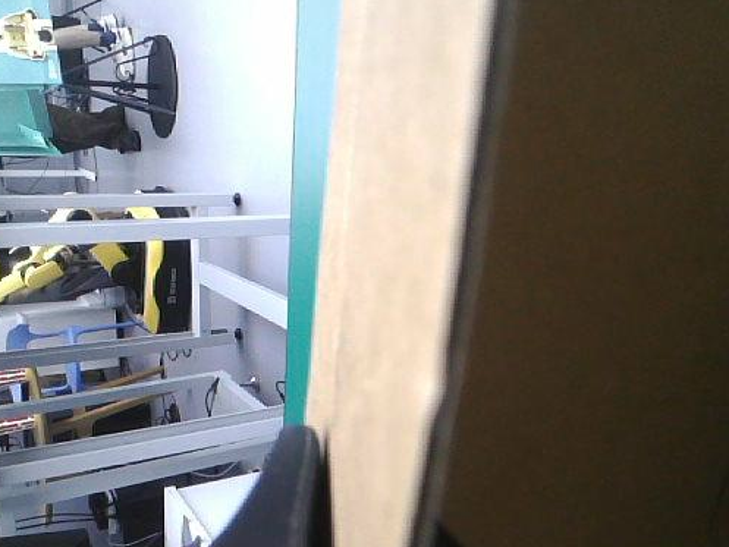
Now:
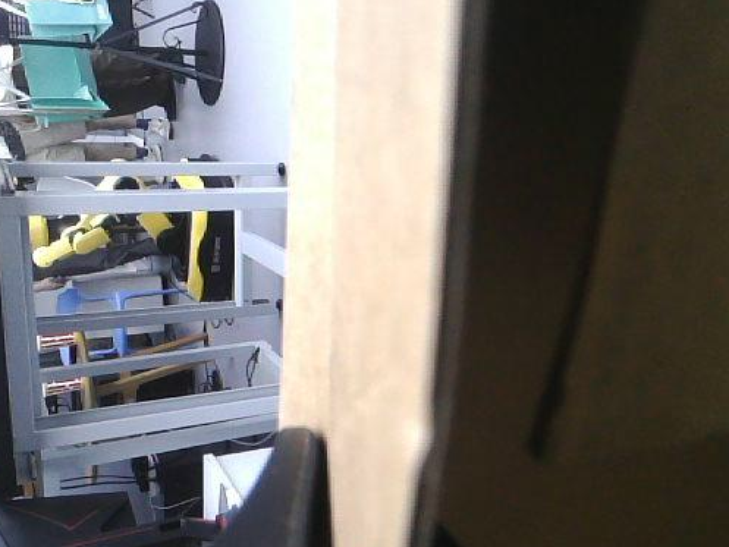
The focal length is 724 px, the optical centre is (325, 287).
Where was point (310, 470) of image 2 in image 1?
on the gripper
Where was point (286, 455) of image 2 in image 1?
on the gripper
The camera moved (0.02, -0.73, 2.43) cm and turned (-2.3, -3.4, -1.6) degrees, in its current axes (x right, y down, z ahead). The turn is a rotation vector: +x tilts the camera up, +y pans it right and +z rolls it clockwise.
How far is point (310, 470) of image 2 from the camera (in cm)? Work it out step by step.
Same point in image 1: it moves with the camera, so can't triangulate
Depth by eye ≈ 9.9 cm
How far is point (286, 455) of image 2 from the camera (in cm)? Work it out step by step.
Same point in image 1: it moves with the camera, so can't triangulate
Depth by eye ≈ 10.3 cm
